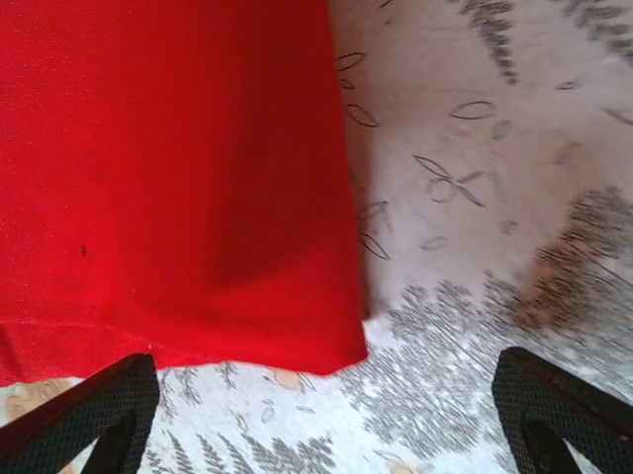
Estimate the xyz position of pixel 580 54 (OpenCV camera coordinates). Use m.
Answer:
(0.057, -0.041, 0.083)

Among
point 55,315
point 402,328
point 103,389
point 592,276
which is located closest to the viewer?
point 103,389

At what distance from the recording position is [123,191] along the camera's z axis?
0.424ft

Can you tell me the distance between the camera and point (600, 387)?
10.1 centimetres

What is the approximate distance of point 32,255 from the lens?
6.07 inches

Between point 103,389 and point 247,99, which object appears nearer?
point 103,389

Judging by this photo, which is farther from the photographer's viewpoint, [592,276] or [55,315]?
[55,315]

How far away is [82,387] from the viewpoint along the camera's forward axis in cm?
7.3

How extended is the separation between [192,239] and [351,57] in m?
0.072

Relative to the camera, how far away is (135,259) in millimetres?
135

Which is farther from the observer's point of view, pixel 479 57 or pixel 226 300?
pixel 226 300

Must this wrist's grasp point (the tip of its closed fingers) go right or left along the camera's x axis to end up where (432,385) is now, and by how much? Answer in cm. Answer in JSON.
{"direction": "right", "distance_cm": 3.4}

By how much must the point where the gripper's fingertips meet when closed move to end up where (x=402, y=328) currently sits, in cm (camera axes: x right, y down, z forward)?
(2.4, -0.5, 2.2)

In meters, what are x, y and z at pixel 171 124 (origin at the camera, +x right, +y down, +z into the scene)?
(-0.044, -0.035, 0.115)

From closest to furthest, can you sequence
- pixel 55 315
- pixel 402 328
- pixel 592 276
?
pixel 592 276 → pixel 402 328 → pixel 55 315

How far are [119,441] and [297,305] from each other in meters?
0.056

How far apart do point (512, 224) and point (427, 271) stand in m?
0.025

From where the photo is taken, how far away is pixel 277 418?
148 millimetres

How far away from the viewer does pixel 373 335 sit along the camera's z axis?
12.2 cm

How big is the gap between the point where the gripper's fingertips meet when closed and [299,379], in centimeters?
4.7

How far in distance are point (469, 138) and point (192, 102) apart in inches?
3.03

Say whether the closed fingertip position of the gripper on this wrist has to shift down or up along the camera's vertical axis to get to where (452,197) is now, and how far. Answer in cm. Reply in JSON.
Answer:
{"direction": "up", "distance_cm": 4.4}

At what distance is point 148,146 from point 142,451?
86 mm

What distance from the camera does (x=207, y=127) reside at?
0.111 metres

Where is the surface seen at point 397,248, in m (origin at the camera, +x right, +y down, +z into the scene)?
(0.023, 0.002, 0.111)

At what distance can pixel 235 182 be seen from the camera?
0.113 metres

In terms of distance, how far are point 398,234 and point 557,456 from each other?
6.2cm
